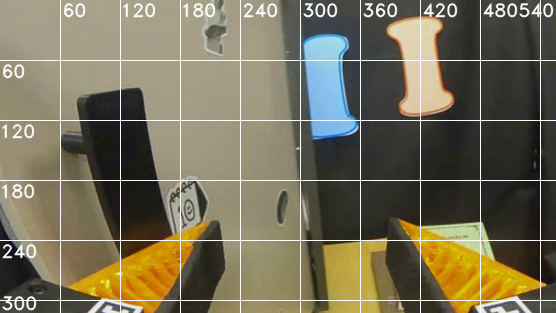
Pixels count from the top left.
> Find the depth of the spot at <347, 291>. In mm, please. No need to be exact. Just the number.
734
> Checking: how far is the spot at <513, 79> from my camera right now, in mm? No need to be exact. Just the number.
807
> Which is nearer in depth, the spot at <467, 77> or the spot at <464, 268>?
spot at <464, 268>
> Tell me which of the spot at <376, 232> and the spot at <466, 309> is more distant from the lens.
spot at <376, 232>
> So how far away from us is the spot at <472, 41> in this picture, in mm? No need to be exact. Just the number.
832
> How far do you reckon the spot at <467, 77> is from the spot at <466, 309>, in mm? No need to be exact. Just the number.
969
